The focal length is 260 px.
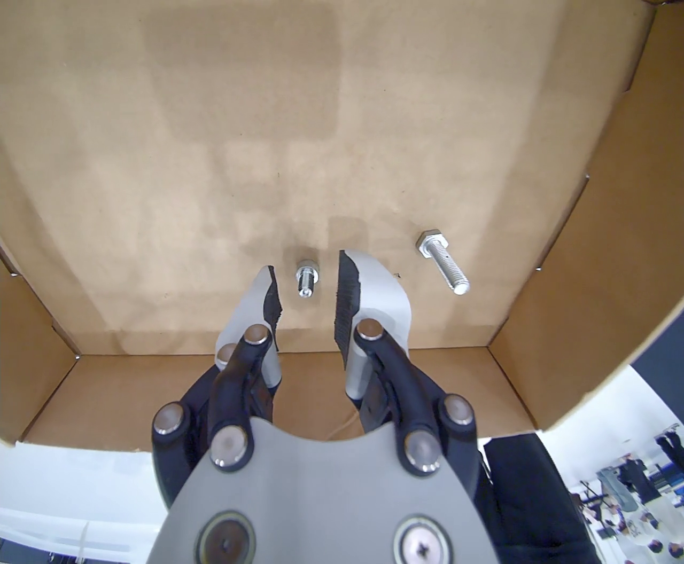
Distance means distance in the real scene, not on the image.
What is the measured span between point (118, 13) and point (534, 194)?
0.601 ft

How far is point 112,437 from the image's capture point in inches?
5.39

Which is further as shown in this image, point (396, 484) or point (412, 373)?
point (412, 373)

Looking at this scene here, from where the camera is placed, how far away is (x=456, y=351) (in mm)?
188

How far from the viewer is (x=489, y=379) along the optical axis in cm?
17.0

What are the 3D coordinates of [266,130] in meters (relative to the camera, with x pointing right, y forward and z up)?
(-0.024, 0.101, 0.058)

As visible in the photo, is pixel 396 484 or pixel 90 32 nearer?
pixel 396 484

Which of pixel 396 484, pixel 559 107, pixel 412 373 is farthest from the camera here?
pixel 559 107

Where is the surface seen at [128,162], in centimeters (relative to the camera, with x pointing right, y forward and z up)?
(-8.3, 10.5, 4.8)

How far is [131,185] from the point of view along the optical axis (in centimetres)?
11.1

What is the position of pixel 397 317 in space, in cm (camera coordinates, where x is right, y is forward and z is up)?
(2.7, 9.6, -1.6)

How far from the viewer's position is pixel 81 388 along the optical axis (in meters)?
0.159

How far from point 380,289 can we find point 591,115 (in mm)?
122

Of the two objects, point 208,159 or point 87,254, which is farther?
point 87,254

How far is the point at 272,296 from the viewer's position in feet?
0.362

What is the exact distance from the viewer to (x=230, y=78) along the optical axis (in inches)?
3.55

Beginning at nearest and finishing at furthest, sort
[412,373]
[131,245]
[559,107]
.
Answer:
[412,373] < [559,107] < [131,245]

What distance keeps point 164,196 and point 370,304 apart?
0.102 m

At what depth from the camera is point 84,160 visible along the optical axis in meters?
0.104

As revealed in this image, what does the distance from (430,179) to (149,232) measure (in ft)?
0.446

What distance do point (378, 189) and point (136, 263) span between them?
0.425ft

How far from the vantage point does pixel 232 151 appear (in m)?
0.105

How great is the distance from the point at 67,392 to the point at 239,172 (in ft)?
0.585
